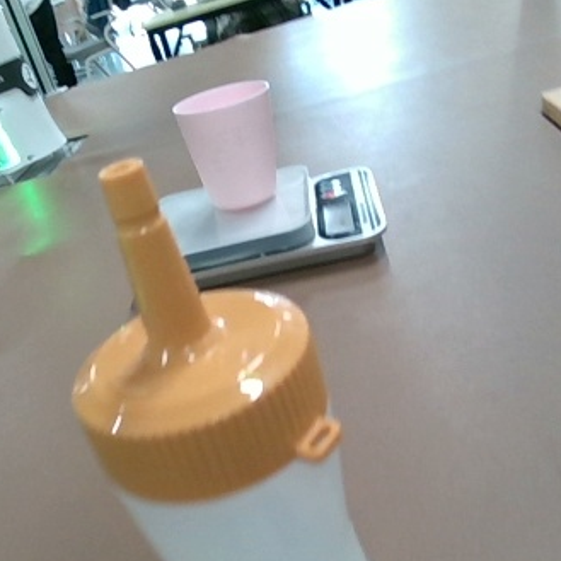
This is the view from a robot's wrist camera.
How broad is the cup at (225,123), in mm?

~68 mm

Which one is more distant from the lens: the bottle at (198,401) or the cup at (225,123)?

the cup

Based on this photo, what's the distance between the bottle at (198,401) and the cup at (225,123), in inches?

~16.2 in

